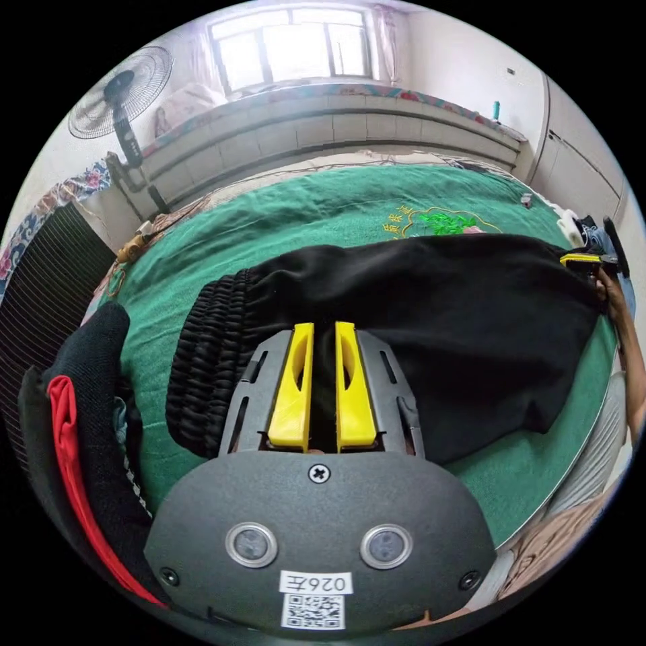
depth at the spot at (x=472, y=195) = 0.355 m
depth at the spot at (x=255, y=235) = 0.340 m
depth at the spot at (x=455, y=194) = 0.354 m
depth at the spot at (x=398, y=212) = 0.329 m
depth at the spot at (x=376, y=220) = 0.323 m
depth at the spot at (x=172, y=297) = 0.292 m
